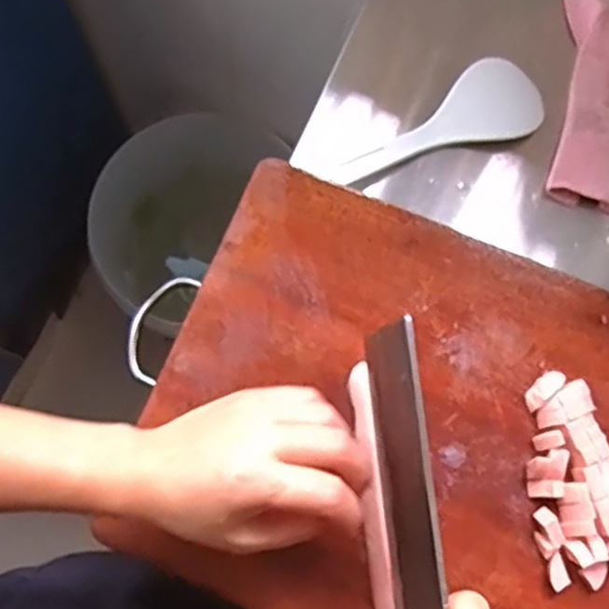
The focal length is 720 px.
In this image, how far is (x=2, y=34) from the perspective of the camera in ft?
2.512

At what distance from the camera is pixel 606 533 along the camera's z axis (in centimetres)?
43.9

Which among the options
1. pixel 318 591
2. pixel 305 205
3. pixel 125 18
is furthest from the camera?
pixel 125 18

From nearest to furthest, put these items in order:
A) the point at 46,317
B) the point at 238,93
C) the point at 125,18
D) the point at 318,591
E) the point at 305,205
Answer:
the point at 318,591, the point at 305,205, the point at 125,18, the point at 238,93, the point at 46,317

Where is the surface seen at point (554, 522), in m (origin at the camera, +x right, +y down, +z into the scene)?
(0.153, 0.134, 0.444)

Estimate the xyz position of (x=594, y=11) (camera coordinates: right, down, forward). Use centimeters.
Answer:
(21.8, -22.0, 54.8)

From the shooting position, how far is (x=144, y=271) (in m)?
1.097

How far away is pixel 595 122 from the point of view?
532mm

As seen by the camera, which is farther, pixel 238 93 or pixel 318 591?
pixel 238 93

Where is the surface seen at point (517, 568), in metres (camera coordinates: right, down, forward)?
(0.132, 0.163, 0.447)

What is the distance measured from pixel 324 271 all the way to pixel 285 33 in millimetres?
546

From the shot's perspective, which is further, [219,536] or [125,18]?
[125,18]

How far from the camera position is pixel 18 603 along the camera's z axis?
0.438 meters

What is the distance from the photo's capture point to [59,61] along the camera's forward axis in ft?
2.762

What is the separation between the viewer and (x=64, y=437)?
14.86 inches

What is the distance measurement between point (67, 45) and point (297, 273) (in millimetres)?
526

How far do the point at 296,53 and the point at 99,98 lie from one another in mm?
261

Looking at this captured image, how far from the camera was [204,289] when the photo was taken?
0.479 metres

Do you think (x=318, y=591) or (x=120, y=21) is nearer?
(x=318, y=591)

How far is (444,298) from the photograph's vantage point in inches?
18.98

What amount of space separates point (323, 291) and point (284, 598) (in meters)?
0.195

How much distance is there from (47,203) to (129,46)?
0.230m

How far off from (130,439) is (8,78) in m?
0.581
